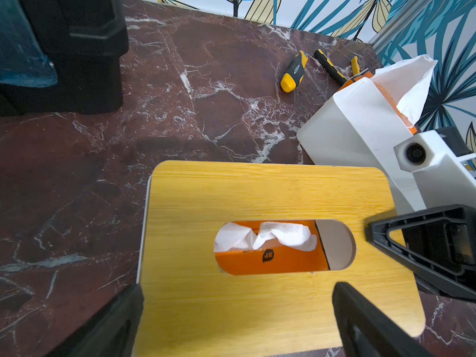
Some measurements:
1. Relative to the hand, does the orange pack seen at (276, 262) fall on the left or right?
right
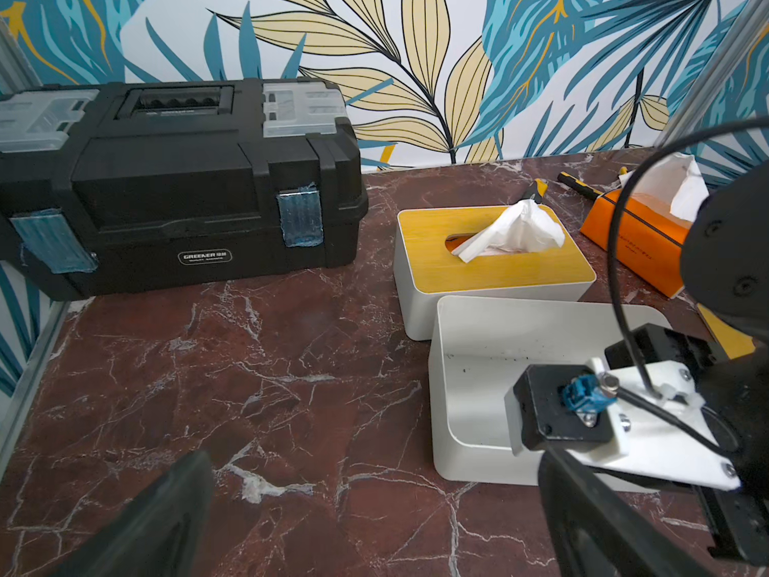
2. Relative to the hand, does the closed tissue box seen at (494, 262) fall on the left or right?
right
